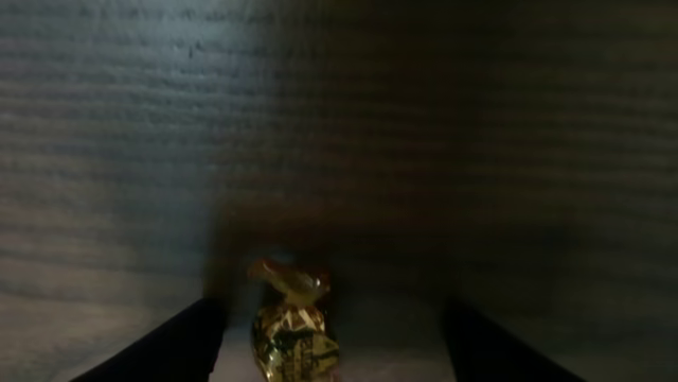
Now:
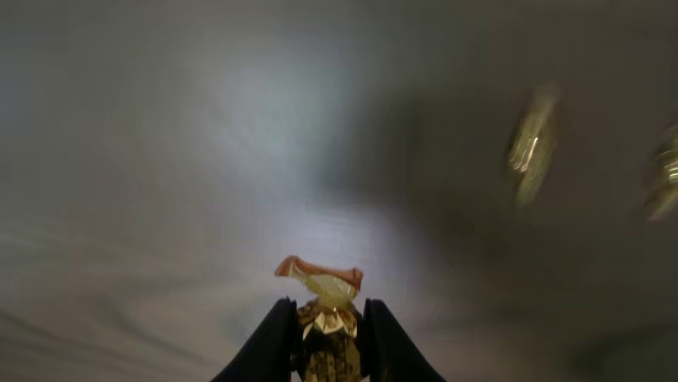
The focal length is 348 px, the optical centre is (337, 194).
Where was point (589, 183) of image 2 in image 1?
out of view
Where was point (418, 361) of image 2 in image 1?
on the gripper
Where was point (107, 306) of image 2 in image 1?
out of view
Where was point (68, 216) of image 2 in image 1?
out of view
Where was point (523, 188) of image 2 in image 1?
out of view
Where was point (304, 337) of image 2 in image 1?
on the gripper
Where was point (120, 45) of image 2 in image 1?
out of view
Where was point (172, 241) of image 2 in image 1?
out of view
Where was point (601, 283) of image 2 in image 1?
out of view
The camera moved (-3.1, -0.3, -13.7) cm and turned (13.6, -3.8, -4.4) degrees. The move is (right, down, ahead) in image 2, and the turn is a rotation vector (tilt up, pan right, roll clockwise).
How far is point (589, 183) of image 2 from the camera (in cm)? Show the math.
In image 1: out of view, so can't triangulate
Depth ~ 20.0 cm
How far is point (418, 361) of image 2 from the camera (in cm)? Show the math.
In image 1: it moves with the camera, so can't triangulate
Depth ~ 6.4 cm
